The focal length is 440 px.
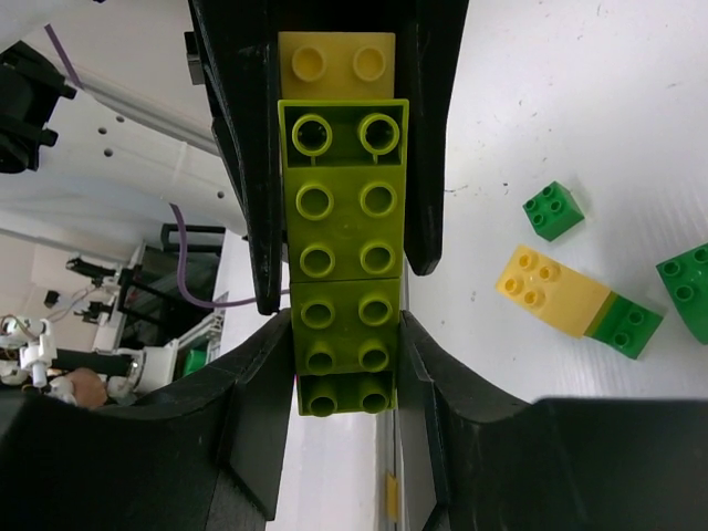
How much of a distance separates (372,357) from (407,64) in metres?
0.086

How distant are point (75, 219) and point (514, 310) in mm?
2993

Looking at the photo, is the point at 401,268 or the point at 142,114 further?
the point at 142,114

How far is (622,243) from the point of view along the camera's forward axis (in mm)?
295

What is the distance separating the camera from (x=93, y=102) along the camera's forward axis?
365mm

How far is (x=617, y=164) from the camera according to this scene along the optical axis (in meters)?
0.314

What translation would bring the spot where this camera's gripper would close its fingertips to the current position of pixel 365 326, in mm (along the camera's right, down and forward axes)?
(6, 1, -15)

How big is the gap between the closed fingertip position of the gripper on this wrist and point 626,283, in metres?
0.225

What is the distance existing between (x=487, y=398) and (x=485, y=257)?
1.077 ft

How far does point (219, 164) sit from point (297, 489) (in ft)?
1.254

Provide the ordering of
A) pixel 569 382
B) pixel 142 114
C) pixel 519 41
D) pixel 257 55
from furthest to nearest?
pixel 142 114 → pixel 519 41 → pixel 569 382 → pixel 257 55

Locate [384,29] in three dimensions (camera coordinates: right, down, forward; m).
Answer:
(0.006, -0.063, 0.116)

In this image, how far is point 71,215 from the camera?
2.605 metres

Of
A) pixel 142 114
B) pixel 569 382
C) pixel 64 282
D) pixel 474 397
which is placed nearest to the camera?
pixel 474 397

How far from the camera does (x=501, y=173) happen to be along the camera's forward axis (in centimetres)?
40.4

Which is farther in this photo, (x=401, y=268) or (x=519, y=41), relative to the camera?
(x=519, y=41)

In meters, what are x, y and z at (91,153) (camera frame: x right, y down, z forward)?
(-0.229, -0.092, 0.362)

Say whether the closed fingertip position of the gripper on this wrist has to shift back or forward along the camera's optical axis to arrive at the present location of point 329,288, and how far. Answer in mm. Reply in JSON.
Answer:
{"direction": "back", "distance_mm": 22}

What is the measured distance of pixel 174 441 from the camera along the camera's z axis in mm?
53

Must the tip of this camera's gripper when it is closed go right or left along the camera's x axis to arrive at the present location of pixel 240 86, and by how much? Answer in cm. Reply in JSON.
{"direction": "left", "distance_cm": 2.3}

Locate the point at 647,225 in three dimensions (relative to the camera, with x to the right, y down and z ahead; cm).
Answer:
(18.8, -2.5, 28.5)

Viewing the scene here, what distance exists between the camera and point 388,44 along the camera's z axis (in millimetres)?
111

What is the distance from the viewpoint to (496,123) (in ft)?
1.409

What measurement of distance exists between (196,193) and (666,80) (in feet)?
1.298

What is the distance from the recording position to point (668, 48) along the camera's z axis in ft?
1.016

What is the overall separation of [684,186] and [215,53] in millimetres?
297
